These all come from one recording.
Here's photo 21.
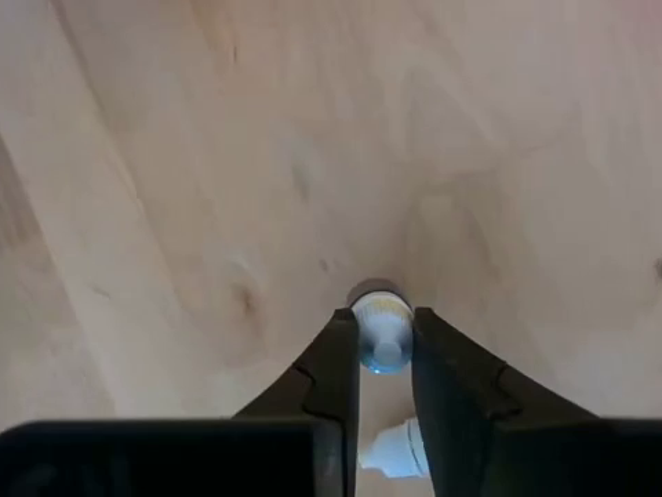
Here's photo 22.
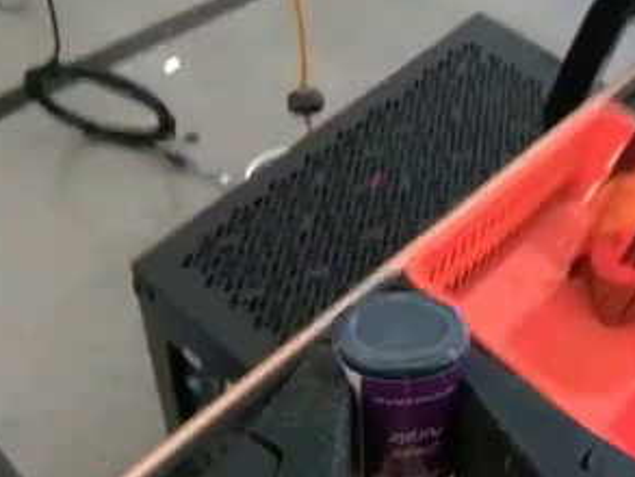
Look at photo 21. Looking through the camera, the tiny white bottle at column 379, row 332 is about 10 cm away.
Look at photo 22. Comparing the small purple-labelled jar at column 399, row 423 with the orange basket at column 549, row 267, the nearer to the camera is the small purple-labelled jar.
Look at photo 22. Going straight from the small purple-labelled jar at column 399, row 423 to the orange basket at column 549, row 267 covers 27 cm.
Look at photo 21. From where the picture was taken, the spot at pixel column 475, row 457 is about 6 cm away.
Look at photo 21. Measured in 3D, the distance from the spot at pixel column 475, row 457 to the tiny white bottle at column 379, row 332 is 4 cm.
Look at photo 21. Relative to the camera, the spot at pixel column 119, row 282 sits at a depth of 17 cm.
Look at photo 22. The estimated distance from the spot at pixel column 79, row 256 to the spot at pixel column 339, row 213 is 76 cm.
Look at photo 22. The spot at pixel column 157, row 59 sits 166 cm from the camera.
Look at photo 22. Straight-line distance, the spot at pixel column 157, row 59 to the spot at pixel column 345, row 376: 167 cm.
